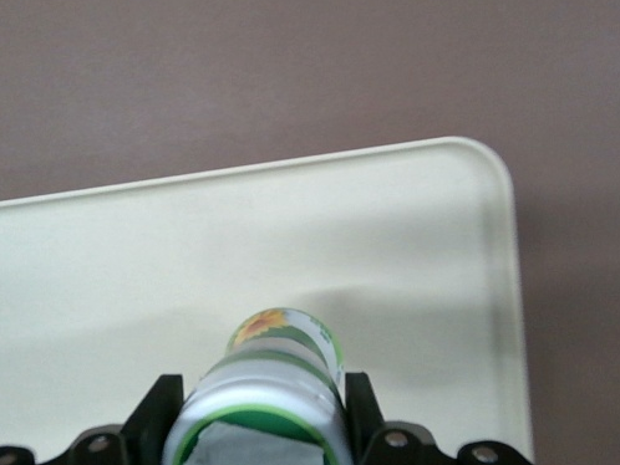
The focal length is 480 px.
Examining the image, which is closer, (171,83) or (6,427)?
(171,83)

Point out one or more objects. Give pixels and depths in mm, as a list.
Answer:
- tray (77, 286): 295 mm
- green gum (264, 419): 123 mm

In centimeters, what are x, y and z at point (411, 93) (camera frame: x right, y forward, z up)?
(5.8, 27.7, 8.0)

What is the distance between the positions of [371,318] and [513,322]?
0.279 ft

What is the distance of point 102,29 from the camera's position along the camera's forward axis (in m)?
0.274

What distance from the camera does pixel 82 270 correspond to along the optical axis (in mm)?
293

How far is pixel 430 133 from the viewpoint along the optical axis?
28.0cm

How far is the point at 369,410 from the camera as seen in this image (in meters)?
0.122

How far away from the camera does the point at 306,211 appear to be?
0.286 metres

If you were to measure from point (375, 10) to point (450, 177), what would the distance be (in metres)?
0.104

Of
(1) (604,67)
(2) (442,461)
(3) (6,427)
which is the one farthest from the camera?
(3) (6,427)

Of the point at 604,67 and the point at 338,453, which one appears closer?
the point at 338,453

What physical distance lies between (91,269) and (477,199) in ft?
0.779

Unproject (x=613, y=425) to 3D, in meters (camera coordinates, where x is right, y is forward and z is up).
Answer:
(0.189, 0.305, -0.121)

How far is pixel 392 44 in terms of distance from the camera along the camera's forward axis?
0.896 feet

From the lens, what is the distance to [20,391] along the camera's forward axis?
305 mm

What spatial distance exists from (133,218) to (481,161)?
0.209 m

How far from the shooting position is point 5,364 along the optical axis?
0.303 m
